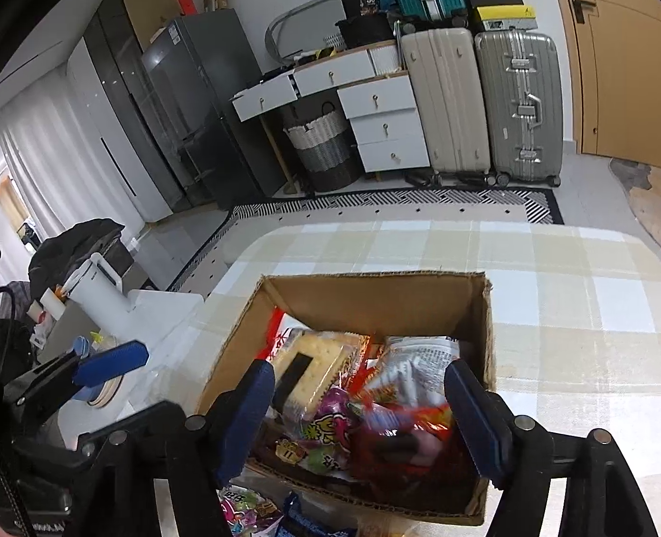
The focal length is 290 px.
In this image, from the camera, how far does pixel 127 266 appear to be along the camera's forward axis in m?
1.603

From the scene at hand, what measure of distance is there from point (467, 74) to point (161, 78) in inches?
89.76

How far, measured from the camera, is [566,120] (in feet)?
4.468

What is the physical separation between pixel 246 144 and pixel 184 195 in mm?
1232

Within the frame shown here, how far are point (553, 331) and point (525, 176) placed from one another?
1387 mm

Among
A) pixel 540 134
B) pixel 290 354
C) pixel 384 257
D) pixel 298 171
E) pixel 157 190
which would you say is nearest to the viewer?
pixel 290 354

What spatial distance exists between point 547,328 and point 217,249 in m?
2.097

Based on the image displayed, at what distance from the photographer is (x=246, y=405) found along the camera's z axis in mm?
83

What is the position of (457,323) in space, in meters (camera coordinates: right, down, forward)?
(0.106, 0.045, 0.224)

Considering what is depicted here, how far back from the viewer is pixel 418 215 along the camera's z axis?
1348 millimetres

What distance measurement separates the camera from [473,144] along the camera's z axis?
1.285m

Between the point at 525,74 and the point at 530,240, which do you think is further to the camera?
the point at 525,74

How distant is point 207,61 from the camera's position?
5.279ft

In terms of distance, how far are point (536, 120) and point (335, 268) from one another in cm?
132.8

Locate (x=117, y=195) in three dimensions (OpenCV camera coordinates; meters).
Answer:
(-2.723, -0.966, 2.881)

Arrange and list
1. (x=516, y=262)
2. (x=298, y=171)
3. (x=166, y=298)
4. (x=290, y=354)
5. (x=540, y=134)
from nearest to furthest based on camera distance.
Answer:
(x=290, y=354) < (x=516, y=262) < (x=166, y=298) < (x=540, y=134) < (x=298, y=171)

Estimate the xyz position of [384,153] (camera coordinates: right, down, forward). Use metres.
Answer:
(0.306, -0.688, 1.620)

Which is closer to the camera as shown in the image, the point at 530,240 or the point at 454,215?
the point at 530,240

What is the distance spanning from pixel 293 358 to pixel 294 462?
78 mm

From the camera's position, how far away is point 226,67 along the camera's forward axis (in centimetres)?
176.0

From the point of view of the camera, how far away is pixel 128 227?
3.114 m

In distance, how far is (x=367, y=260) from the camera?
43.0 centimetres
